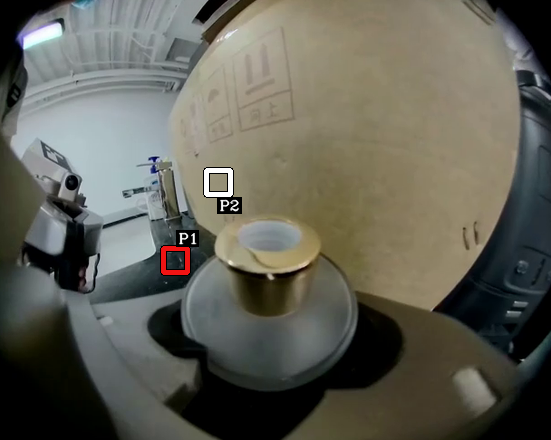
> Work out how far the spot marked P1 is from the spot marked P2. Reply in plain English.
Just about 14.2 centimetres.
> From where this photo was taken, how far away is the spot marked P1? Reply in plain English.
It's roughly 18.2 centimetres from the lens.
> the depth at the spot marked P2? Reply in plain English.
Around 16.3 centimetres.
